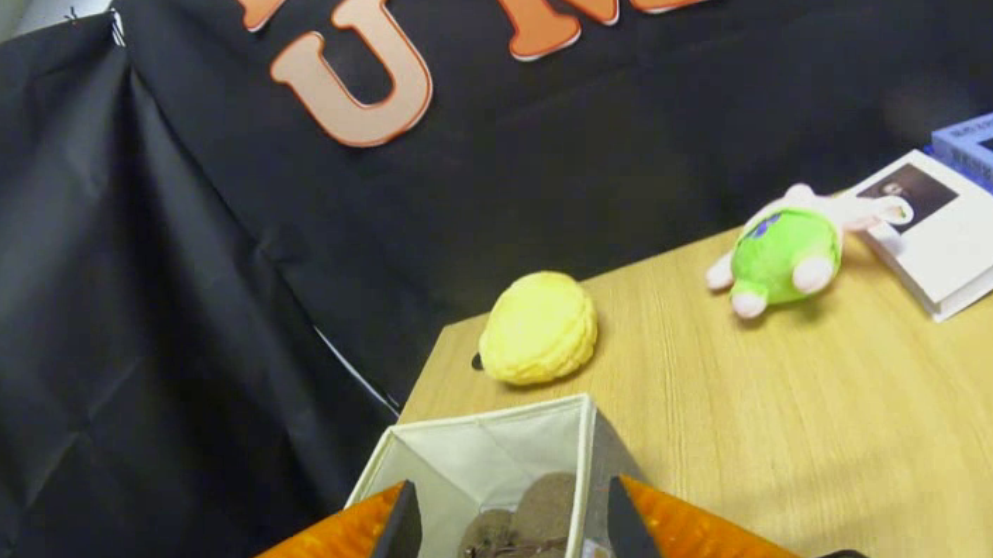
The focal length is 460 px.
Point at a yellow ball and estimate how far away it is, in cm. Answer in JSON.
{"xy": [540, 329], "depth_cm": 52.9}
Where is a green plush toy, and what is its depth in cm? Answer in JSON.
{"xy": [789, 257], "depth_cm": 39.4}
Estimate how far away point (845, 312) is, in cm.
39.4
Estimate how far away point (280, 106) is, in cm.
75.8
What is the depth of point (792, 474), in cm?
30.2
